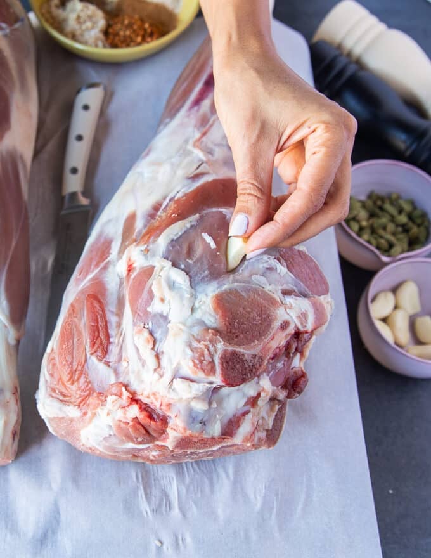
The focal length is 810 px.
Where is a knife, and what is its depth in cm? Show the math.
Location: (74, 195)
Opposite edges: (47, 340), (91, 83)
Apparent span = sqrt((91 - 47)^2 + (340 - 83)^2) = 261 px
Physical span: about 22.2 cm
Depth = focal length * physical span / apparent span = 810 * 22.2 / 261 = 68.9 cm
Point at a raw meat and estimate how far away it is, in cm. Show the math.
Location: (180, 309)
Opposite edges: (161, 461), (208, 45)
Apparent span = sqrt((208 - 161)^2 + (461 - 45)^2) = 419 px
Physical span: about 29.0 cm
Depth = focal length * physical span / apparent span = 810 * 29.0 / 419 = 56.1 cm
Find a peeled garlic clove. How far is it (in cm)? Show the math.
Location: (399, 326)
Opposite edges: (396, 309), (403, 346)
Apparent span = sqrt((403 - 396)^2 + (346 - 309)^2) = 38 px
Physical span: about 3.4 cm
Depth = focal length * physical span / apparent span = 810 * 3.4 / 38 = 72.5 cm
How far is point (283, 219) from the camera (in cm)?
52.9
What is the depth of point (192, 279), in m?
0.55
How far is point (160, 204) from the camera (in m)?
0.60
